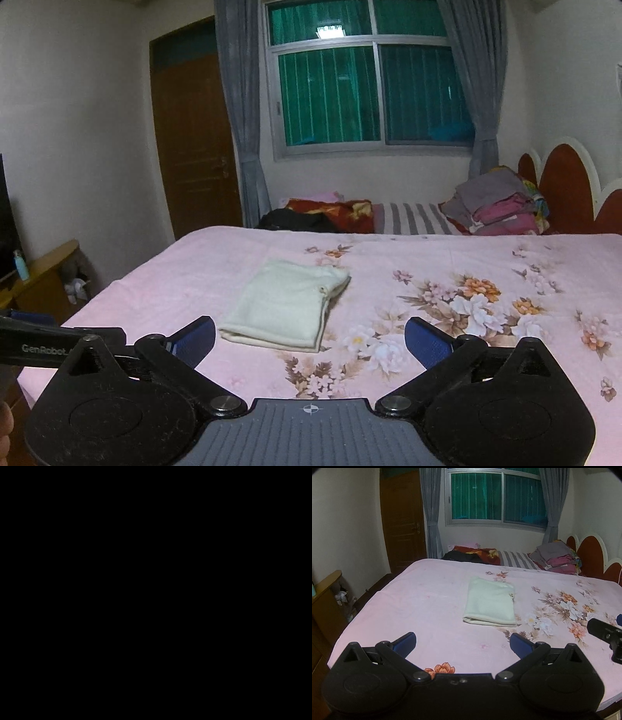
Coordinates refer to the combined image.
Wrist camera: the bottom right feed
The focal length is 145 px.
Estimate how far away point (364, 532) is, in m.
1.78
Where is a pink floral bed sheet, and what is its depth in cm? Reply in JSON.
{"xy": [428, 603], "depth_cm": 55.7}
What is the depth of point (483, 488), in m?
1.71
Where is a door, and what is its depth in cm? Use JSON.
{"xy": [403, 518], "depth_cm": 198.4}
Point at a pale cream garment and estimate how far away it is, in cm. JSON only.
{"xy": [491, 603], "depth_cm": 55.7}
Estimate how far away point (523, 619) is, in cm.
48.7
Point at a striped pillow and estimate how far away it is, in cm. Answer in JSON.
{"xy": [517, 559], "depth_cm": 183.2}
